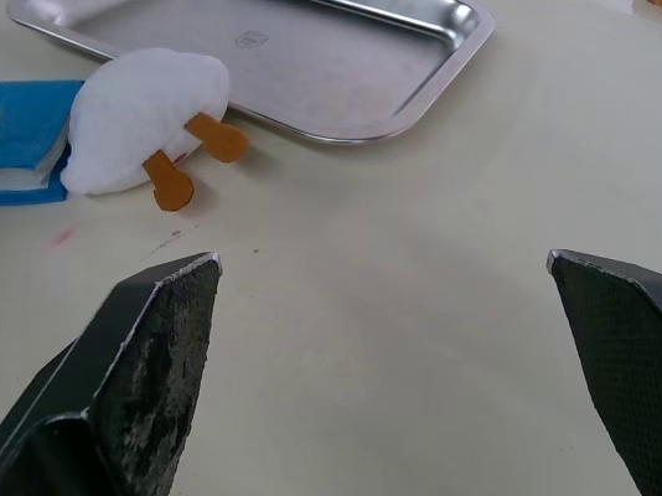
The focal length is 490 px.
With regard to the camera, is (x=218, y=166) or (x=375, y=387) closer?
(x=375, y=387)

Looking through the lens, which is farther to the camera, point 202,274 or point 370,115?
point 370,115

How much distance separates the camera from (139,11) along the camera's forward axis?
37.7cm

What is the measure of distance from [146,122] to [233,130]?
4.1 centimetres

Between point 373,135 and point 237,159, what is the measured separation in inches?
2.69

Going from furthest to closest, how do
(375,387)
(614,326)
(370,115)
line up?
(370,115) → (375,387) → (614,326)

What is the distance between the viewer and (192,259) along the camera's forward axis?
0.299 ft

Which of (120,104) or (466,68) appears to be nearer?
(120,104)

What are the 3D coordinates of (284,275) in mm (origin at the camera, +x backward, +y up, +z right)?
(-206, -11, -19)

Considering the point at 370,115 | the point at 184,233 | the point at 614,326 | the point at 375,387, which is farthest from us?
the point at 370,115

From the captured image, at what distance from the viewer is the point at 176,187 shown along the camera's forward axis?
8.95 inches

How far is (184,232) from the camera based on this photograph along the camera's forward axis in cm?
22.1

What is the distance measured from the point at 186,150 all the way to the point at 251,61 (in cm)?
11.6

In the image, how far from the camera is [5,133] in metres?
0.241

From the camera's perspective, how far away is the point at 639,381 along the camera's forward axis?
0.072 metres

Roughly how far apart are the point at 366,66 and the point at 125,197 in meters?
0.187

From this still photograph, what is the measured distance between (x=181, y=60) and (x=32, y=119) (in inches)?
3.21

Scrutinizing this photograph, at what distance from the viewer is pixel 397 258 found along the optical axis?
21.3 cm

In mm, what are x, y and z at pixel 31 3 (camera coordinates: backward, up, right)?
(-335, 169, -207)

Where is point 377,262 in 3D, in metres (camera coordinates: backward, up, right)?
(-0.212, -0.006, 0.020)

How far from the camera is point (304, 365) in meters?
0.178

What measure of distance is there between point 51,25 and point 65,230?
0.185 meters

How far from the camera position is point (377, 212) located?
23.1 cm
